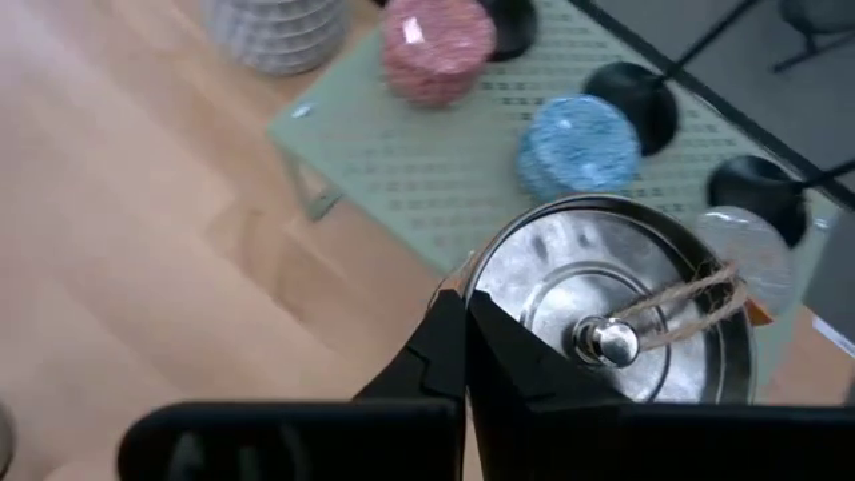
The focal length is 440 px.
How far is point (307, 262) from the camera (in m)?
0.365
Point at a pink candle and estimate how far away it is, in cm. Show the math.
Location: (434, 47)
Edge pixels: (381, 53), (492, 53)
Size in pixels = 492 - 381 = 111 px
Physical size ≈ 6.1 cm
Depth = focal length * physical size / size in pixels = 440 * 6.1 / 111 = 24.2 cm
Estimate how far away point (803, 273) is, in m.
0.281
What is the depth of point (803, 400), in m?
0.397
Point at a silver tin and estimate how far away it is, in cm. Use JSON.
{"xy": [608, 307], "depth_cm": 12.4}
